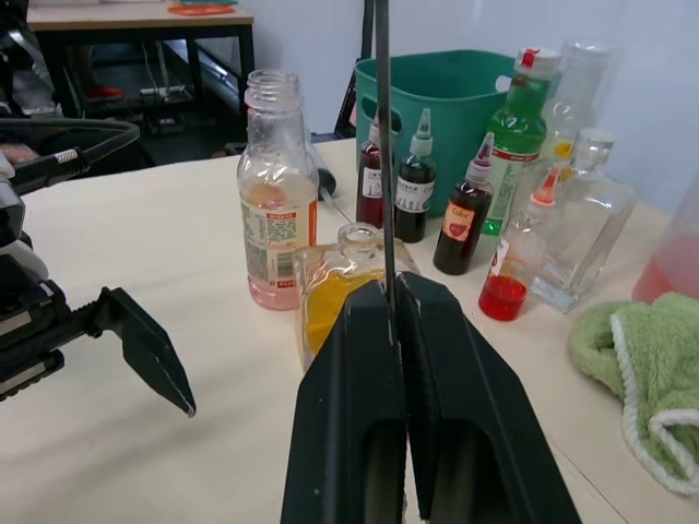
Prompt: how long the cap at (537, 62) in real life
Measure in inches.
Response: Around 1.5 inches, longest side.

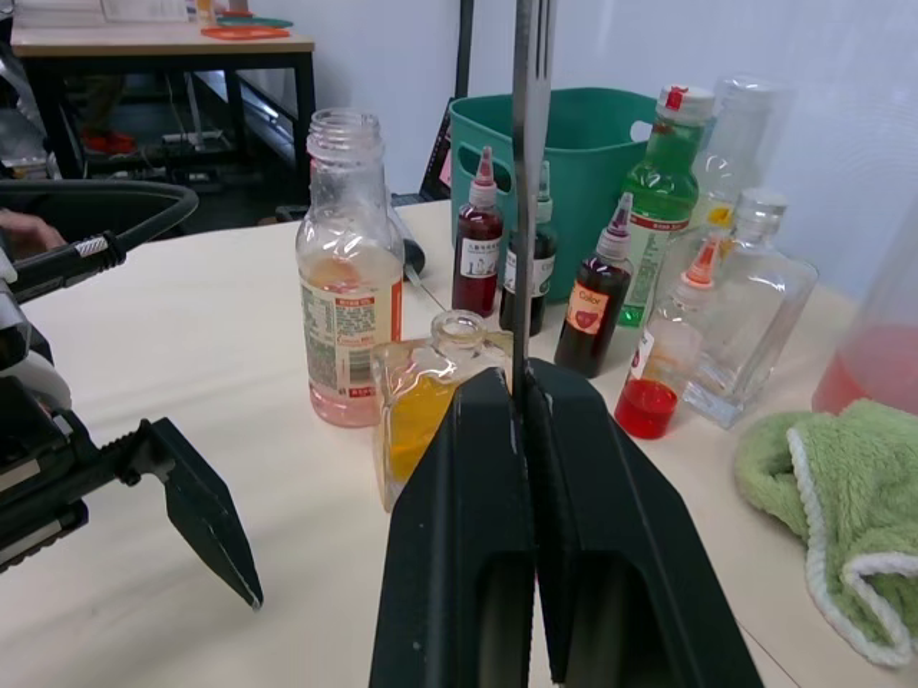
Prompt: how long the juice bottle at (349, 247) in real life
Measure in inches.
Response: Around 7.5 inches, longest side.

